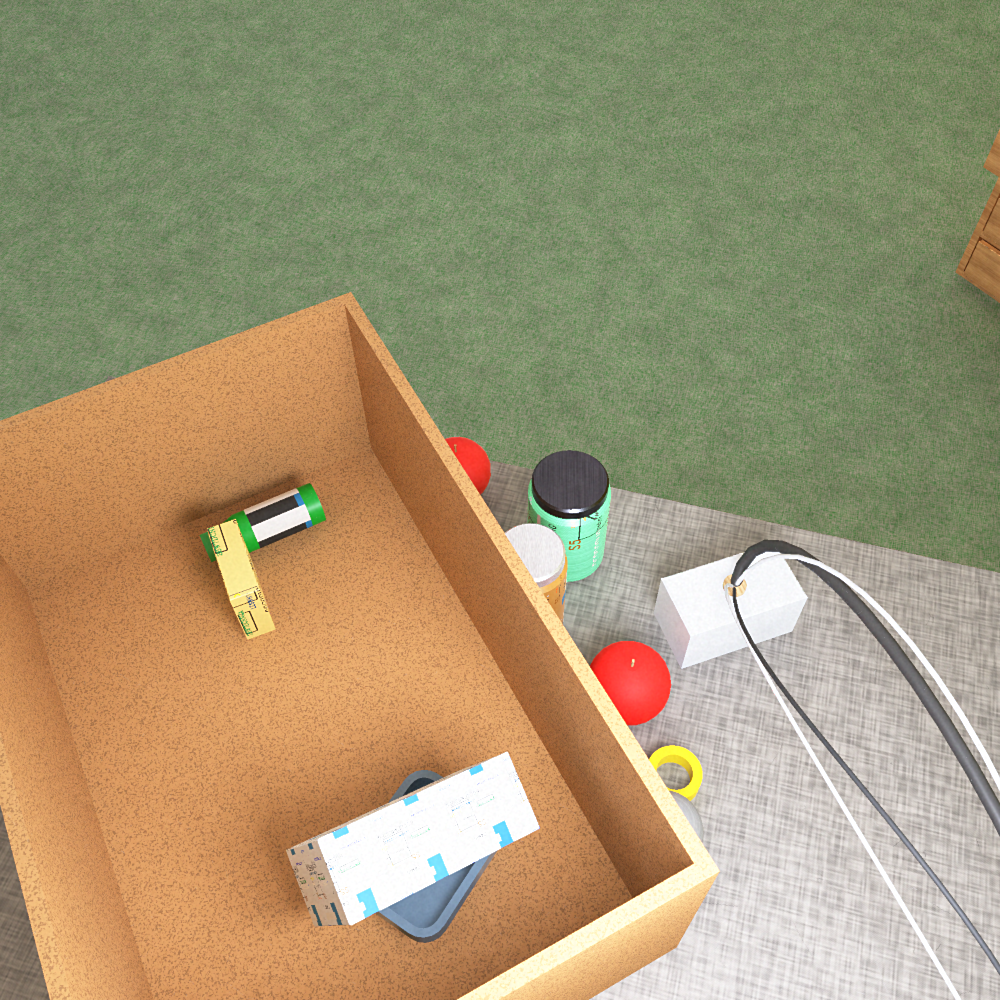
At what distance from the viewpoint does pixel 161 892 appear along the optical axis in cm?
87.8

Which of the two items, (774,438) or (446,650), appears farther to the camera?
(774,438)

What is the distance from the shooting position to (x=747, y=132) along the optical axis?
8.408 ft

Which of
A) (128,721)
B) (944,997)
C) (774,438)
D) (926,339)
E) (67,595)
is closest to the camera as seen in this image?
(944,997)

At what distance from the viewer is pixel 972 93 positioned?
264.2cm

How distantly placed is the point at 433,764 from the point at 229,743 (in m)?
0.19

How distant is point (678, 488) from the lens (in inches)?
76.84

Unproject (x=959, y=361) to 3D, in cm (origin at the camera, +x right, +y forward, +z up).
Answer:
(93.4, 212.4, 28.2)

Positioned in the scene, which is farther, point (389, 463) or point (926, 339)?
point (926, 339)

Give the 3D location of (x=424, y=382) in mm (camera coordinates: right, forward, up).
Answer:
(-152, 2110, 237)

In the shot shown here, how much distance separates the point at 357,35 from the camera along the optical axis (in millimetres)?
2827

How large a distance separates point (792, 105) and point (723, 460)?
1156 millimetres

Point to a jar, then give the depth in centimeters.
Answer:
[572,506], 94.9 centimeters

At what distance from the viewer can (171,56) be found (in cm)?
278.1

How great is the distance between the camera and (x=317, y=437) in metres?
1.09

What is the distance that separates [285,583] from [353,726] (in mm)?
172

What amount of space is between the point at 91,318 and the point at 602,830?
70.27 inches

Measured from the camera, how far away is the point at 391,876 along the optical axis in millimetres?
743
